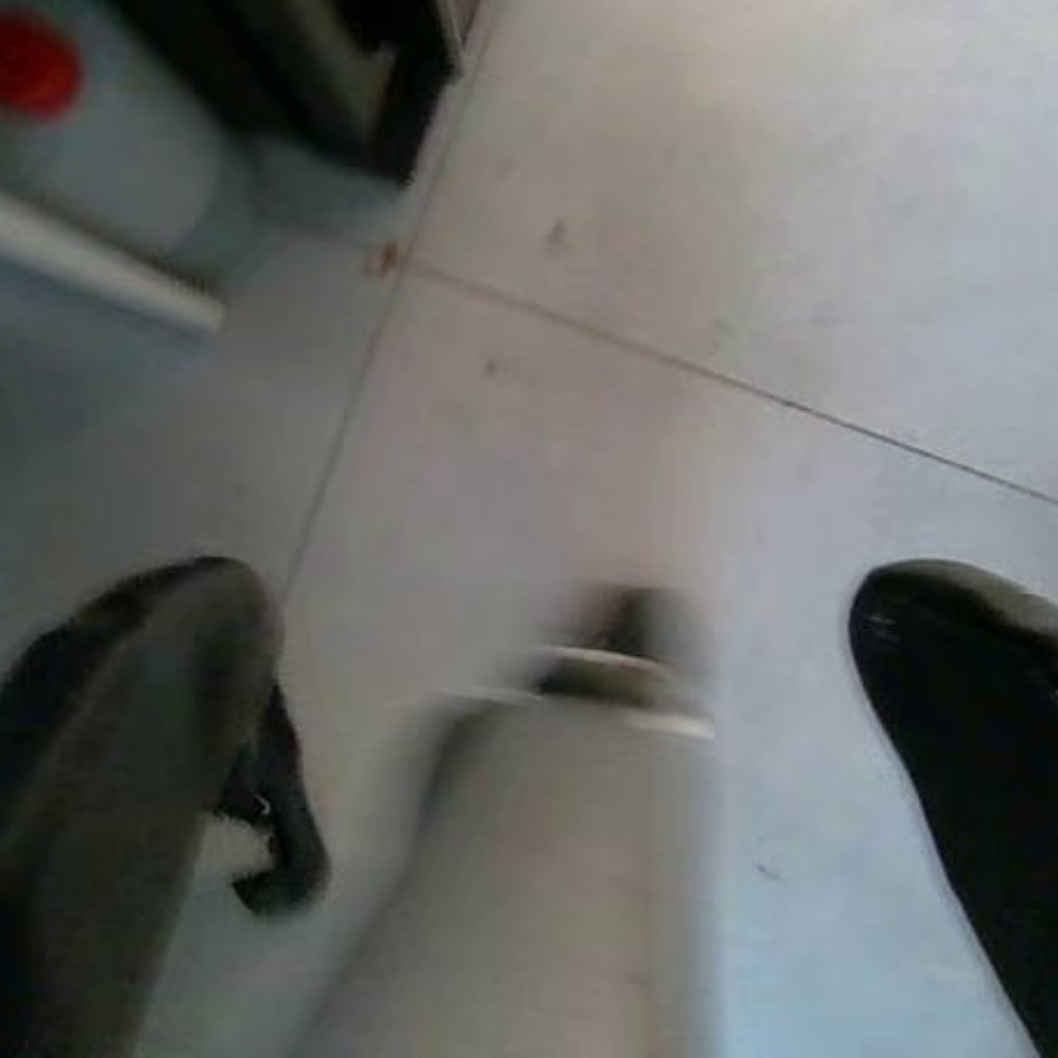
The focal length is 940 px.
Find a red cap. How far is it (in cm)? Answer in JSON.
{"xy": [24, 61], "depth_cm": 43.6}
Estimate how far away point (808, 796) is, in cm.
61.9
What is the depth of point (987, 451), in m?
0.612
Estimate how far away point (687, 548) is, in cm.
60.8
